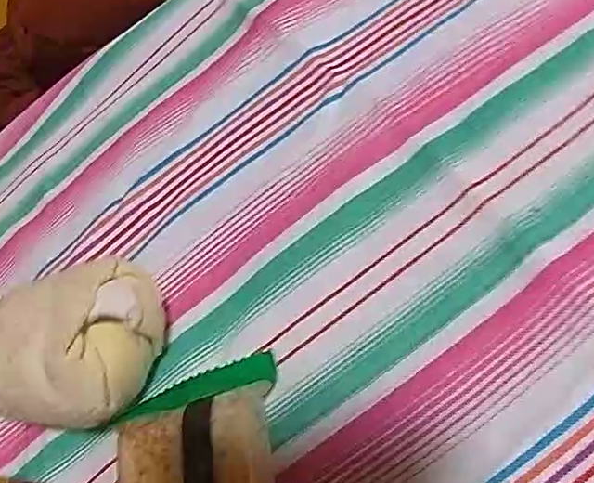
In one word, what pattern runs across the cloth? Stripes
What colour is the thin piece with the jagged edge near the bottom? Bright green
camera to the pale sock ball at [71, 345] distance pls It's about 16.7 cm away.
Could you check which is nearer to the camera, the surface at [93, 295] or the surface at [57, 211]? The surface at [93, 295], by the look of it.
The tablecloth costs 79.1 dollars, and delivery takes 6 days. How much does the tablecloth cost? The tablecloth costs 79.1 dollars.
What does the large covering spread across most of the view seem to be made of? Woven fabric
